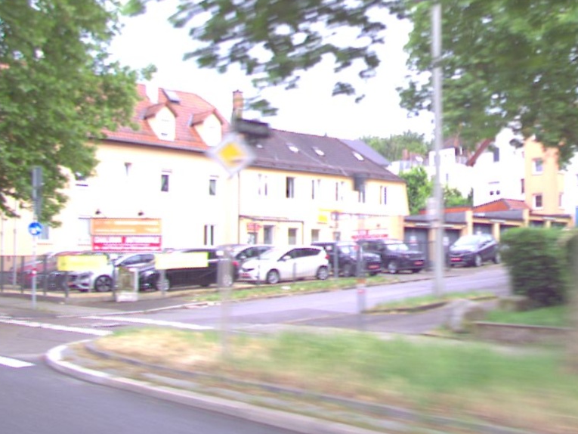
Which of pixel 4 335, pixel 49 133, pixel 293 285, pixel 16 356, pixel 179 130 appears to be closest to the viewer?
pixel 16 356

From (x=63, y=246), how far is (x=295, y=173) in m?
16.5

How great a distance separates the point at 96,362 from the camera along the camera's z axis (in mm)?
10263

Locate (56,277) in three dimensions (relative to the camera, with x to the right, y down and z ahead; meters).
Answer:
(-7.90, 2.08, 28.07)

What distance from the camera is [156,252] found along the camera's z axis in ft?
92.5

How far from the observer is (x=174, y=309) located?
24.2 meters

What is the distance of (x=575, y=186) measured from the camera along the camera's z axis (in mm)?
55701

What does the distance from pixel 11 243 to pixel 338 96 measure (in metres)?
34.8

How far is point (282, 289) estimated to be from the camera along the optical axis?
30.2 meters

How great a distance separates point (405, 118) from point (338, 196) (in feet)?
94.1

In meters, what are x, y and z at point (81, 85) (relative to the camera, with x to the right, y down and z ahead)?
(-6.53, -4.10, 26.18)

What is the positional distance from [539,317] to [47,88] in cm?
1723

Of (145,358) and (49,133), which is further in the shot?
(49,133)

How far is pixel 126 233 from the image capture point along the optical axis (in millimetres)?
28353

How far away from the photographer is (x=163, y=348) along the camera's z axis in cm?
1005

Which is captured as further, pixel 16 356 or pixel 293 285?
pixel 293 285

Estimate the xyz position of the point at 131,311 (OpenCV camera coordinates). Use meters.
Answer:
(-4.72, 2.83, 24.36)

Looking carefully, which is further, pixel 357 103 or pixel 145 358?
pixel 357 103

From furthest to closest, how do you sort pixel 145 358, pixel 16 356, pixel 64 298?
pixel 64 298 → pixel 16 356 → pixel 145 358

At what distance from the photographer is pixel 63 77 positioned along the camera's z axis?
25.1m

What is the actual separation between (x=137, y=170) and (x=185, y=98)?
889 cm

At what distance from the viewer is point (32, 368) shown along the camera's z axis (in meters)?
10.8

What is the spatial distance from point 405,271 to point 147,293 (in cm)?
1164
